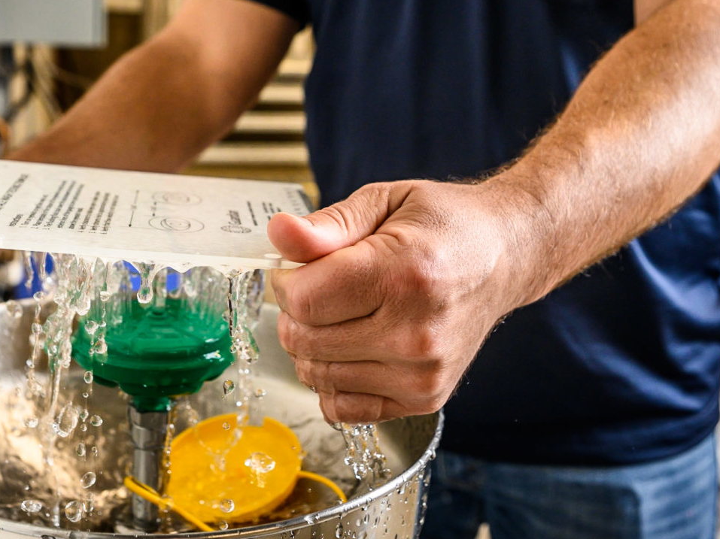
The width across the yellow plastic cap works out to 0.072m.
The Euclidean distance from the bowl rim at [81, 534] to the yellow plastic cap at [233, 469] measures 0.138m.
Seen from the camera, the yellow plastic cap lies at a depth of 0.688m.
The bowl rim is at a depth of 0.565m.
